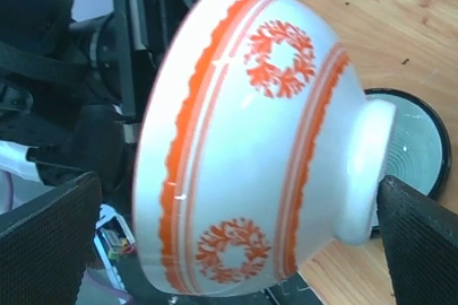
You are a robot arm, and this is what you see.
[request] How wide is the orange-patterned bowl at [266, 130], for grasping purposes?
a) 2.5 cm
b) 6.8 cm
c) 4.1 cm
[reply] b)
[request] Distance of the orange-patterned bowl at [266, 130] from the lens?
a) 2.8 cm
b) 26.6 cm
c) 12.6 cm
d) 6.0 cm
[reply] c)
